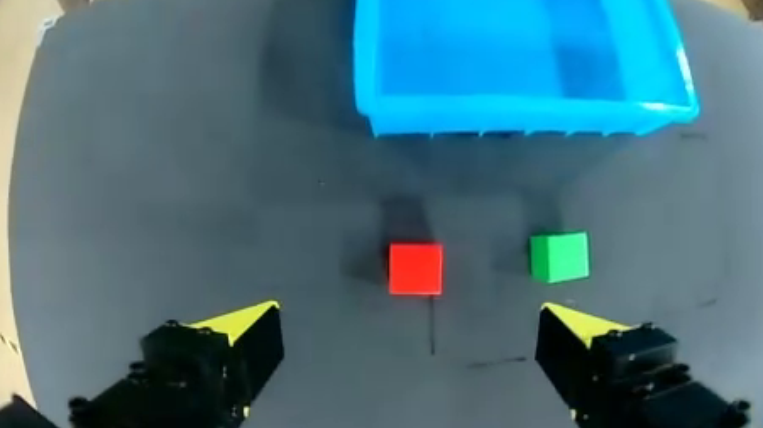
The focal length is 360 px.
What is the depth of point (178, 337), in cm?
6.9
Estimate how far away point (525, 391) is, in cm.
21.8
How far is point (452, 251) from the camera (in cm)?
23.1
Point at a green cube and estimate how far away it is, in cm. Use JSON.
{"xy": [559, 256], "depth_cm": 20.5}
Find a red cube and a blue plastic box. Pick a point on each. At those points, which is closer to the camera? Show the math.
Red cube: pixel (413, 263), depth ≈ 20.2 cm
Blue plastic box: pixel (506, 17), depth ≈ 25.6 cm
Depths: 20.2 < 25.6
Closer to the camera: red cube
